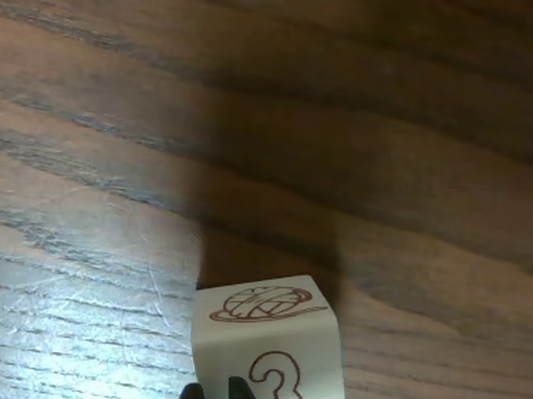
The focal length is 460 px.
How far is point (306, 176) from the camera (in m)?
0.114
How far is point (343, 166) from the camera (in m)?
0.113
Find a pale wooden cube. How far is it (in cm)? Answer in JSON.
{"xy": [263, 335], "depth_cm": 9.6}
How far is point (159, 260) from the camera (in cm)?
12.0
